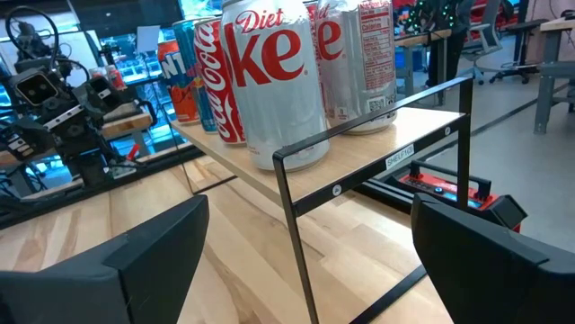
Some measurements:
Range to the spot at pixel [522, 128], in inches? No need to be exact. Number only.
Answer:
90
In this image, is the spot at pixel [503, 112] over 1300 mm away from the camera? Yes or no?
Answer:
Yes.
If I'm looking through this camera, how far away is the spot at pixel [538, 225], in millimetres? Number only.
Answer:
1340
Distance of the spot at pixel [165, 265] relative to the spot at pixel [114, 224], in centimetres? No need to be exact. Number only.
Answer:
52
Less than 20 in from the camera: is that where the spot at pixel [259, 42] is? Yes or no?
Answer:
Yes.
